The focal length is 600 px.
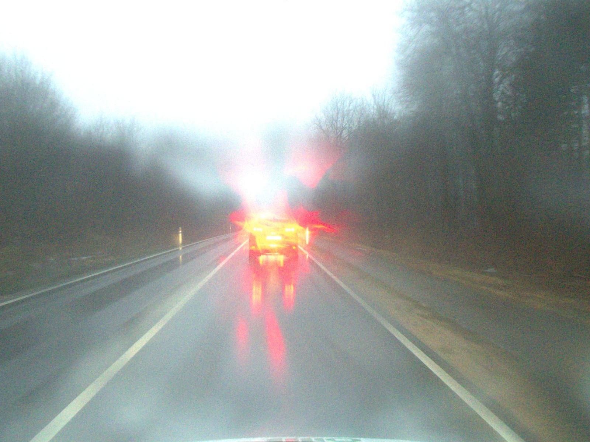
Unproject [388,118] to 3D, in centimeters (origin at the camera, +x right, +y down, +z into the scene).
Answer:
(530, -551, 3368)

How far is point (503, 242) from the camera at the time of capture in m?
22.1

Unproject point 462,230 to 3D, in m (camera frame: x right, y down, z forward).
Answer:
(7.62, 0.41, 27.22)

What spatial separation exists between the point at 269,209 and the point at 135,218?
94.5 feet

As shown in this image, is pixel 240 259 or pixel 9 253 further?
pixel 9 253

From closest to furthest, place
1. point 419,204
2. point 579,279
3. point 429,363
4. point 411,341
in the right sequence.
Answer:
point 429,363
point 411,341
point 579,279
point 419,204

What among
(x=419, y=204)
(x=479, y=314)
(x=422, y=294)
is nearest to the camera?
(x=479, y=314)

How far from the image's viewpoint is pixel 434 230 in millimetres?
32806

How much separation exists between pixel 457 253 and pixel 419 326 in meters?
21.4

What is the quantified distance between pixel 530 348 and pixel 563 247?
12.1 meters

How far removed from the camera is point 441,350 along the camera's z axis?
289 inches

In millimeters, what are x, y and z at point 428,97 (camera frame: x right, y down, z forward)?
(5433, -4784, 24302)

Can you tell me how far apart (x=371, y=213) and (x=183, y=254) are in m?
18.3

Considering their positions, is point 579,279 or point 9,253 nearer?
point 579,279

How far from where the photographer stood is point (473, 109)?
2180 centimetres

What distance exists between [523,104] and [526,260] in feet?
17.1

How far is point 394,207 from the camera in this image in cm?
4458

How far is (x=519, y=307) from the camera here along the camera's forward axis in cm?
1249

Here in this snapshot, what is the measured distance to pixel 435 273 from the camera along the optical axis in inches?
753

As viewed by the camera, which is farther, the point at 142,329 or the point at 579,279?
the point at 579,279

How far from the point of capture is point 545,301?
11.7 meters

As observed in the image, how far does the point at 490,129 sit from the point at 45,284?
18.6 m

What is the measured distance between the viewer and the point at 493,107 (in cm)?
2285
